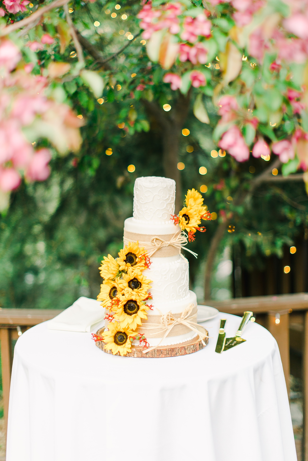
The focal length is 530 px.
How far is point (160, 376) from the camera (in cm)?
133.6
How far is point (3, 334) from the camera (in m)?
2.00
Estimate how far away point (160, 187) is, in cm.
150.0
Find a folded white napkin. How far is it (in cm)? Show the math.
Pixel: (79, 316)
Edge pixels: (48, 327), (104, 308)
Span in pixels = √((104 − 48)² + (327 − 308)²) = 59 px
Actual span ≈ 19.3 cm
Depth = focal length × actual span ÷ span in pixels = 530 × 19.3 ÷ 59 = 173.4 cm
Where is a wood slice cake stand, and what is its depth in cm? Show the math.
Pixel: (160, 349)
Edge pixels: (98, 347), (206, 345)
Span in pixels = √((206 − 98)² + (347 − 345)²) = 108 px
Actual span ≈ 29.9 cm
Depth = focal length × actual span ÷ span in pixels = 530 × 29.9 ÷ 108 = 146.7 cm
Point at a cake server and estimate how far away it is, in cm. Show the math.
Pixel: (238, 332)
Edge pixels: (227, 350), (250, 312)
Span in pixels = √((250 − 227)² + (350 − 312)²) = 44 px
Actual span ≈ 13.0 cm
Depth = focal length × actual span ÷ span in pixels = 530 × 13.0 ÷ 44 = 156.6 cm
